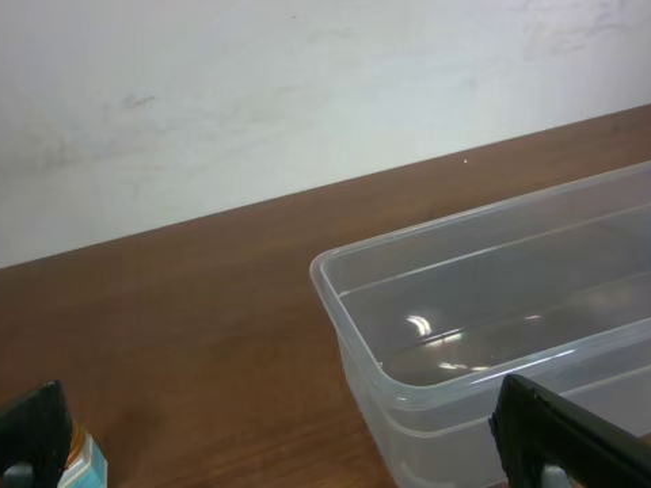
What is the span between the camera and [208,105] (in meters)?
0.545

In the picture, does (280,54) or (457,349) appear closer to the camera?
(457,349)

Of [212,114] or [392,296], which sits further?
[212,114]

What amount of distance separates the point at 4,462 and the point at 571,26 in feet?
2.544

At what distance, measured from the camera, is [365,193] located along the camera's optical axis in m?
0.600

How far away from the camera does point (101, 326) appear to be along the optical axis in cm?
41.8

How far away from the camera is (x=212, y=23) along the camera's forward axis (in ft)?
1.661

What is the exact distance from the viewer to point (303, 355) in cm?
35.0

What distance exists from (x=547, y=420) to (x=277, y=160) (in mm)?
554

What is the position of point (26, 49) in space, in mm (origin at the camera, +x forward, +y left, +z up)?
(461, 334, 218)

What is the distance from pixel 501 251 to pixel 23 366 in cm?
42.0

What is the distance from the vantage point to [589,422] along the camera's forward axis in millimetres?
75

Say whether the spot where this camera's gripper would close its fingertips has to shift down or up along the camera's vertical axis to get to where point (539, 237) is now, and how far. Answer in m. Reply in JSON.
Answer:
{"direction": "up", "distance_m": 0.038}

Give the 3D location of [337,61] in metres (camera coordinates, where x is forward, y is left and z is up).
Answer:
(0.569, -0.014, 0.235)

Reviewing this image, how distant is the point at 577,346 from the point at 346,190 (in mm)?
437

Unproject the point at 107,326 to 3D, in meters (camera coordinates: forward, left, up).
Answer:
(0.416, 0.215, -0.081)

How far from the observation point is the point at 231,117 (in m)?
0.560

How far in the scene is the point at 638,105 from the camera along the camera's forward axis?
28.94 inches

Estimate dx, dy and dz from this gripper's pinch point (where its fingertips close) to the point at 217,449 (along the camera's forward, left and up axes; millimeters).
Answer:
(189, 62, -102)

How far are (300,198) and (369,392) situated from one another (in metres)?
0.430

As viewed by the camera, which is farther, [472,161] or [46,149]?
[472,161]

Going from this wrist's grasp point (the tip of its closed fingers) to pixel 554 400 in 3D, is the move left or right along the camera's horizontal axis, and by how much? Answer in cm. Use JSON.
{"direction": "right", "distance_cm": 5.0}

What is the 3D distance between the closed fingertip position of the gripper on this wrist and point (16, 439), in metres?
0.050

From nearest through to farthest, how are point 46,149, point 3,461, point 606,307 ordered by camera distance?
1. point 3,461
2. point 606,307
3. point 46,149

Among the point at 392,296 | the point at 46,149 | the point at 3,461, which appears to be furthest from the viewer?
the point at 46,149

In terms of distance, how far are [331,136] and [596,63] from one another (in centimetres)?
41.1

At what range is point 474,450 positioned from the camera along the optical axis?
22.4 cm
